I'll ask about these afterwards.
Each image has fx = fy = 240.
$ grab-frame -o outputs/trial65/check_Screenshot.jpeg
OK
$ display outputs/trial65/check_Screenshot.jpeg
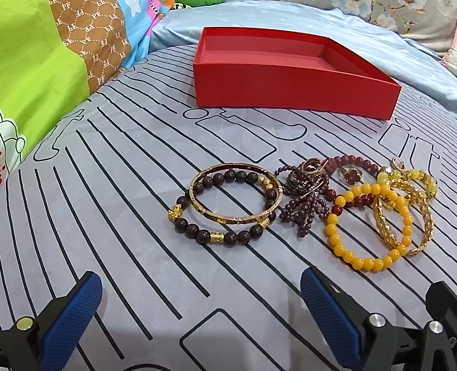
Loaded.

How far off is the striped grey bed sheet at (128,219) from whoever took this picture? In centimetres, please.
~14.8 centimetres.
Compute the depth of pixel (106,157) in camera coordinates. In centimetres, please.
~18.9 centimetres.
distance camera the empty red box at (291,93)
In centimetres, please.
~23.3 centimetres.
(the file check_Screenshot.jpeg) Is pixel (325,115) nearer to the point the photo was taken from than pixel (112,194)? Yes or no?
No.
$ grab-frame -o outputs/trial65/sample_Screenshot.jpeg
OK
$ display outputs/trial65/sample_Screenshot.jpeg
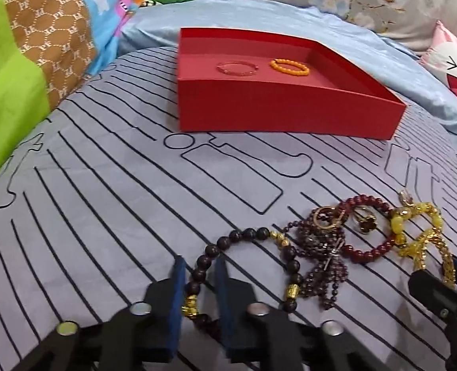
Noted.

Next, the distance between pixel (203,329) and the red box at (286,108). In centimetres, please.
~17.6 centimetres.
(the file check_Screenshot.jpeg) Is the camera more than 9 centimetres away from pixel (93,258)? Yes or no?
Yes.
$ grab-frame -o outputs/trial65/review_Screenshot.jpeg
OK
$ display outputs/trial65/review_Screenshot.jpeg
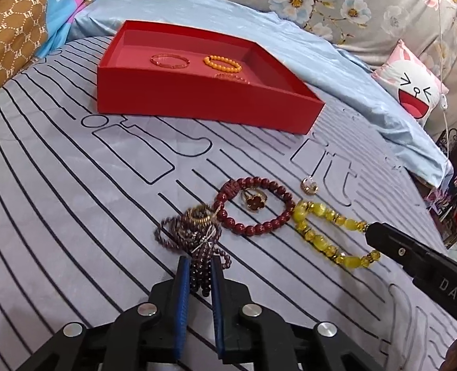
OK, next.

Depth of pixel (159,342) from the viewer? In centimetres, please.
~5.7 centimetres.
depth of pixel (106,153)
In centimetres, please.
~17.2 centimetres.
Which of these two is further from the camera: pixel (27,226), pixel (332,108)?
Pixel (332,108).
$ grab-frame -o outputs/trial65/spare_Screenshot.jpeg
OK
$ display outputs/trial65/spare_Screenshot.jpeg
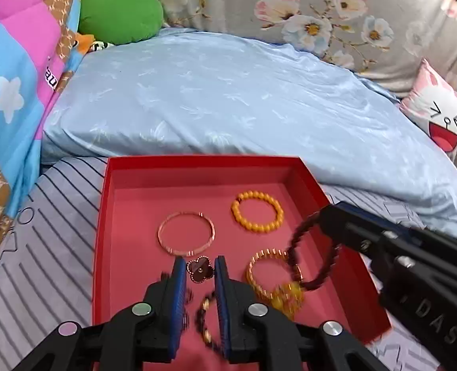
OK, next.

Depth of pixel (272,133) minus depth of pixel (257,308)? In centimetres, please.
~30.1 centimetres.
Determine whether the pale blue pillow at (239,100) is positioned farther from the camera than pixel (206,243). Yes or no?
Yes.
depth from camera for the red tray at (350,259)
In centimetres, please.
~22.4 centimetres.
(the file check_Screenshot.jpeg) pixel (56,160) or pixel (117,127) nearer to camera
Pixel (56,160).
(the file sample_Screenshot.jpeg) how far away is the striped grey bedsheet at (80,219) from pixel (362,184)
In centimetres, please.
~21.6 centimetres.
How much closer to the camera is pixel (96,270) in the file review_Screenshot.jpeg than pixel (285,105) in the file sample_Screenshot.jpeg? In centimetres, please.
7.9 centimetres.
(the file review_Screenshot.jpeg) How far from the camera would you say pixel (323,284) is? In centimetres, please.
~16.0 centimetres.
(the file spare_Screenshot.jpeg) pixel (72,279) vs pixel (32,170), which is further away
Pixel (32,170).
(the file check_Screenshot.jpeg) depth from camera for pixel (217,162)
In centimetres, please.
~18.7 centimetres.
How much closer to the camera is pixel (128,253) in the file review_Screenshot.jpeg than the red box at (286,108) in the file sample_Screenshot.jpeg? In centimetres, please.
6.8 centimetres.
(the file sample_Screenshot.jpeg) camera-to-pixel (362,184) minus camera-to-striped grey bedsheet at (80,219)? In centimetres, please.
~5.2 centimetres.
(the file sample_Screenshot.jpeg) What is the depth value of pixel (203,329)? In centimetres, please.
~10.2 centimetres.
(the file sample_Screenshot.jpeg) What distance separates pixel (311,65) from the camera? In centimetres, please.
~38.7 centimetres.
